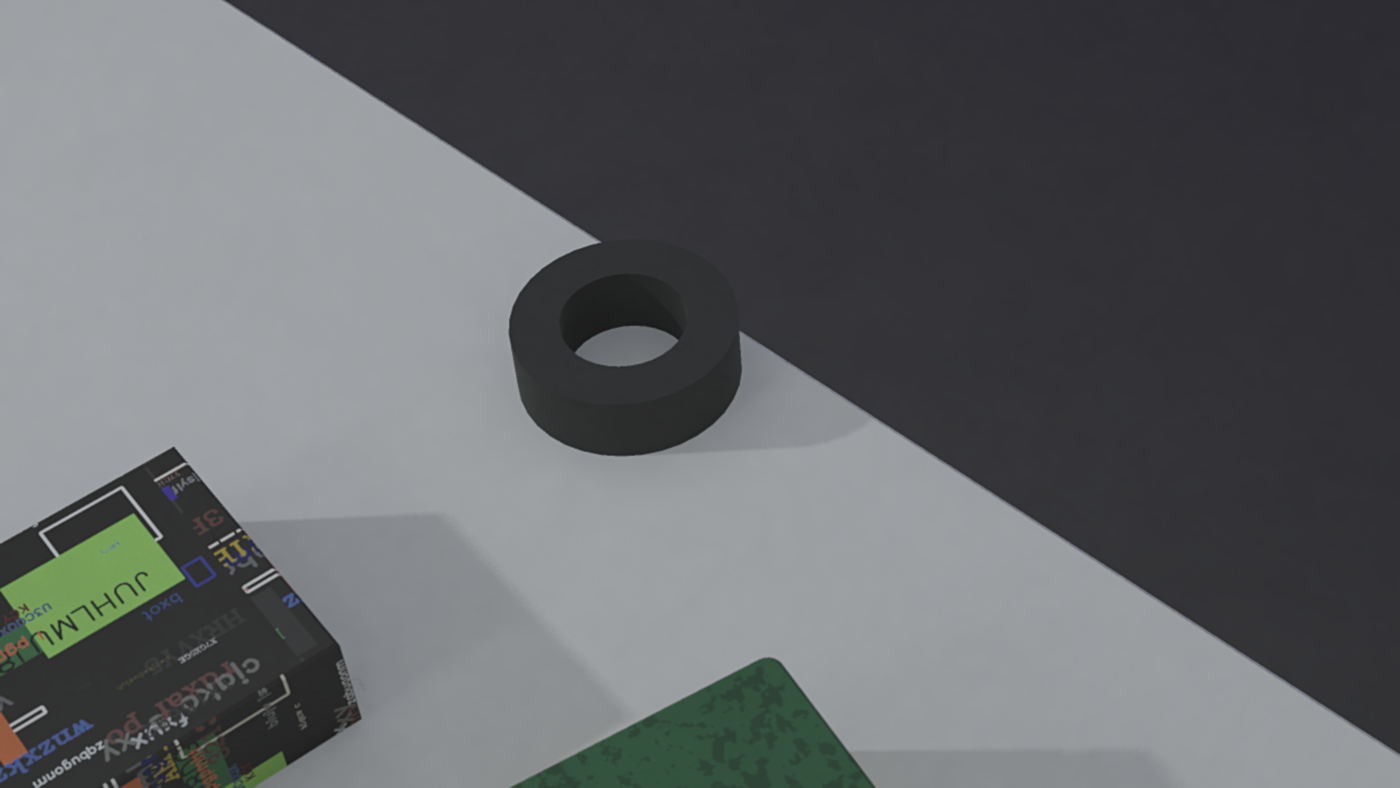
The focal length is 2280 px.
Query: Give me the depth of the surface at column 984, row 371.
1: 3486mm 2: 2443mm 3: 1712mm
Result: 3
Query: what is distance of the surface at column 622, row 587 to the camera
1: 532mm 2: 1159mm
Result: 1
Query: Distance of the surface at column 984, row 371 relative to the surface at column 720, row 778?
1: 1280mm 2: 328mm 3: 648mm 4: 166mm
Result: 1
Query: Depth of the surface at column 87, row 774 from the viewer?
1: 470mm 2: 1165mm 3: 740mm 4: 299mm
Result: 1
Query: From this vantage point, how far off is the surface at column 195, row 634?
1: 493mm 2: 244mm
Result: 1
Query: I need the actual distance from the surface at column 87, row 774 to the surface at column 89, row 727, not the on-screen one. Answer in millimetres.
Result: 12mm
